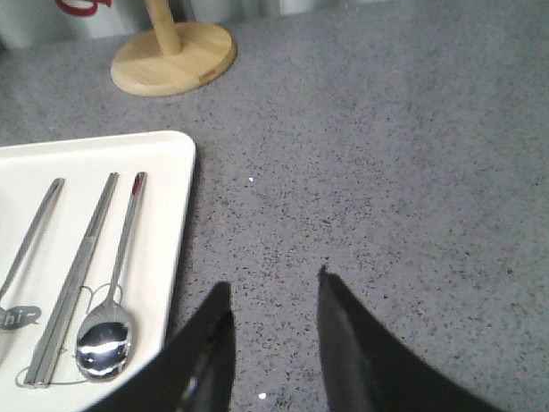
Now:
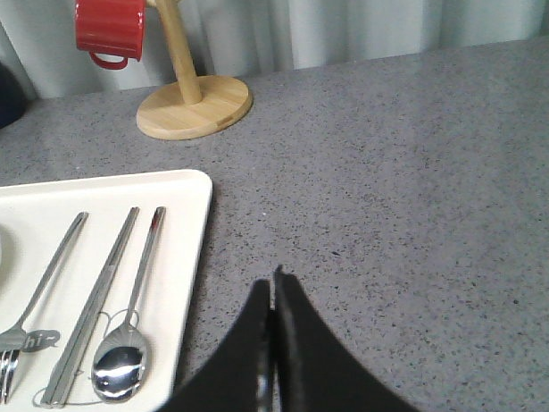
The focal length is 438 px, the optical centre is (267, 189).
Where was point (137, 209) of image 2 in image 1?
[117, 175]
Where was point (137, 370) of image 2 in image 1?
[123, 346]
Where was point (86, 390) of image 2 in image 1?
[70, 368]
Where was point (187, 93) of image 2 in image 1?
[165, 42]
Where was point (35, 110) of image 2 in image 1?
[1, 62]
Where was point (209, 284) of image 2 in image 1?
[195, 256]
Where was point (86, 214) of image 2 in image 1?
[62, 181]
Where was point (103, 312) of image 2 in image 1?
[84, 286]
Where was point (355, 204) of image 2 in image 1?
[346, 168]
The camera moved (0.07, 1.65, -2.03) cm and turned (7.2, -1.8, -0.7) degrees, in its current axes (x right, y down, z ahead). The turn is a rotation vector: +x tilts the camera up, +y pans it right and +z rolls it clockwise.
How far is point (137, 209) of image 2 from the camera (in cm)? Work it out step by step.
Match in image 1: (117, 175)
Lens distortion: small
With the camera's turn undone = (117, 175) rotated by (-7.2, 1.8, 0.7) degrees = (132, 228)
Shift in y = 228 - 209 = 19 px
Pixels from centre = 228 - 189 = 39 px
Depth = (focal length * move down - pixels from centre * move ahead) / shift = (438 * 1.65 - 39 * (-2.03)) / 19 = (722.7 - (-79.17)) / 19 = 801.87 / 19 = 42.2 cm
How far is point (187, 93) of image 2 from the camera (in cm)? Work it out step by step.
Match in image 1: (165, 42)
Lens distortion: small
With the camera's turn undone = (165, 42) rotated by (-7.2, 1.8, 0.7) degrees = (184, 101)
Shift in y = 101 - 93 = 8 px, too small to triangulate
Estimated depth ≈ 54.8 cm
